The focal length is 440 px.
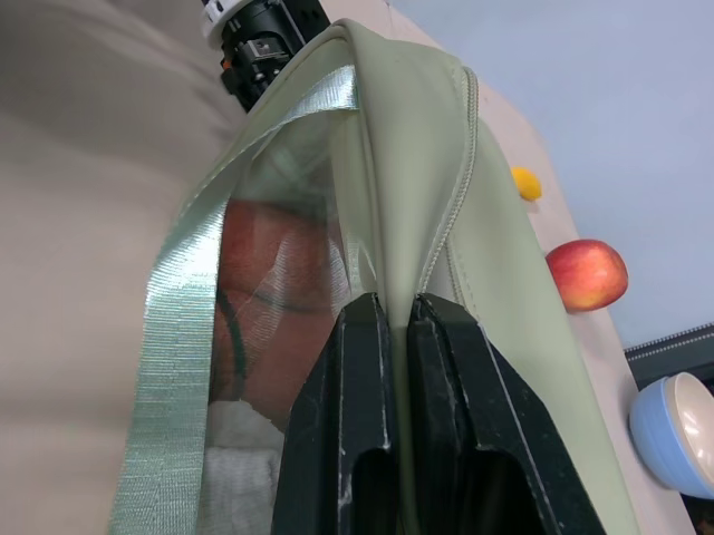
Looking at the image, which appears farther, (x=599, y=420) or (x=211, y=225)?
(x=211, y=225)

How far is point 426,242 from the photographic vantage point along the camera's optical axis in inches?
3.78

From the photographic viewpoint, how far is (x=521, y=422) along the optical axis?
61mm

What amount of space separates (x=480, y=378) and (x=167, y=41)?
12.78 inches

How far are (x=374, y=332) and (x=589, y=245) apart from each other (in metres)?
0.479

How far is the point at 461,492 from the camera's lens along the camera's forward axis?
62mm

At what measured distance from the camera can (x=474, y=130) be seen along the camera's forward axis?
129 mm

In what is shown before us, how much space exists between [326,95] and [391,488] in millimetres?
101

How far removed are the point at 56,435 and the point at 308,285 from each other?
0.365ft

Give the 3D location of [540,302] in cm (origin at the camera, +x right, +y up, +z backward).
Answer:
(5.6, -1.1, -12.8)

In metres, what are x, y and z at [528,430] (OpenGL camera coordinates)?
(0.025, -0.023, -0.060)

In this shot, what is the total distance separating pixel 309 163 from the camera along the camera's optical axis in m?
0.143

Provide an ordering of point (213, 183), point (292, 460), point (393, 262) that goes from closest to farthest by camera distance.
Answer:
1. point (292, 460)
2. point (393, 262)
3. point (213, 183)

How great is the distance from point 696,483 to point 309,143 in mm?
540

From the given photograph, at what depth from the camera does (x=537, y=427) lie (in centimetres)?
6.1

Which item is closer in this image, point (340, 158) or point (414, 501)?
point (414, 501)

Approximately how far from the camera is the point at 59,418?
0.531 ft

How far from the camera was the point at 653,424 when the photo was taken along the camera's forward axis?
17.66 inches

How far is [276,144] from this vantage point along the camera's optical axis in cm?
14.7

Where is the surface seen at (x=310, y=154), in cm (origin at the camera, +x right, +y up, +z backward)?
(-1.3, 3.6, -14.0)

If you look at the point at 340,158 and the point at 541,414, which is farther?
the point at 340,158

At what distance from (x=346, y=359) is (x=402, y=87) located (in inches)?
3.20

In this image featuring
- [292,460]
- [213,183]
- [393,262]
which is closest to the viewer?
[292,460]
